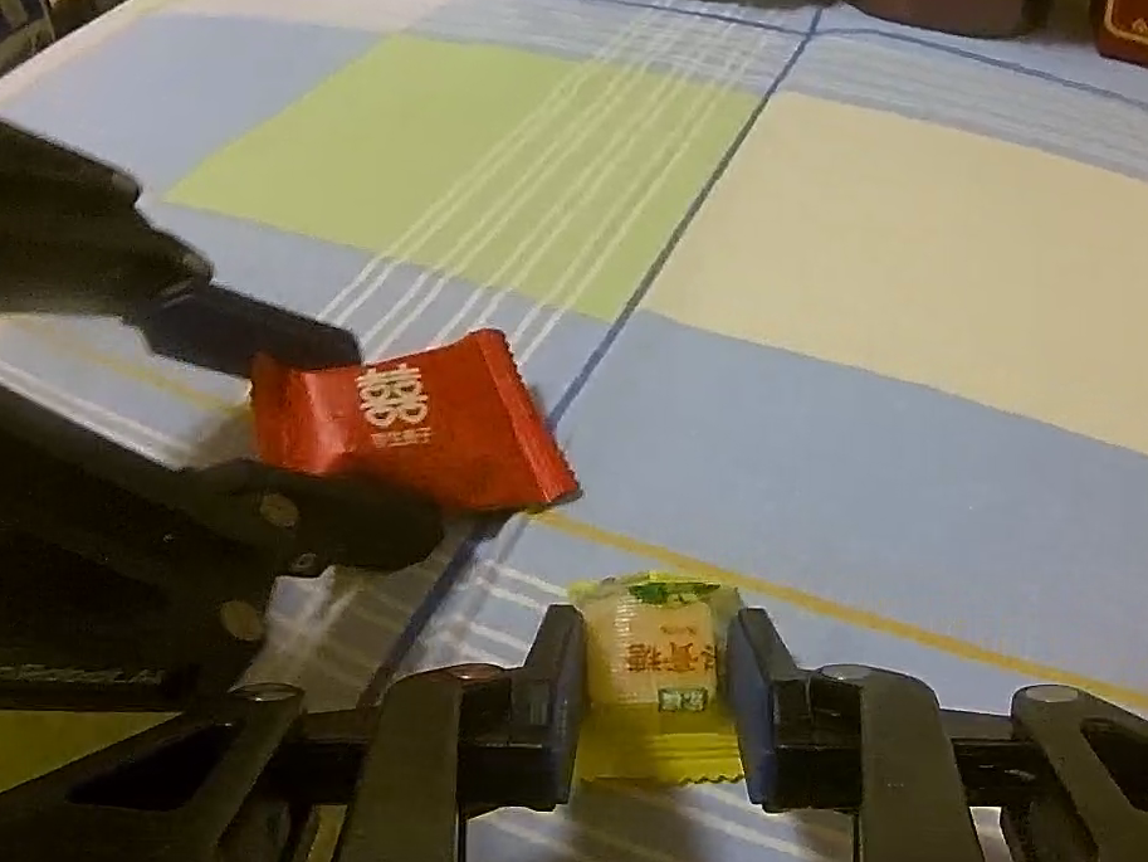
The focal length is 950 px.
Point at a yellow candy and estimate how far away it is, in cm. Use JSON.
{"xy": [659, 663], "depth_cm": 13.4}
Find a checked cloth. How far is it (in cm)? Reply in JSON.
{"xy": [910, 242], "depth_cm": 27.0}
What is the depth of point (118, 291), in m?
0.166
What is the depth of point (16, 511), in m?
0.104
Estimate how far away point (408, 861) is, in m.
0.062
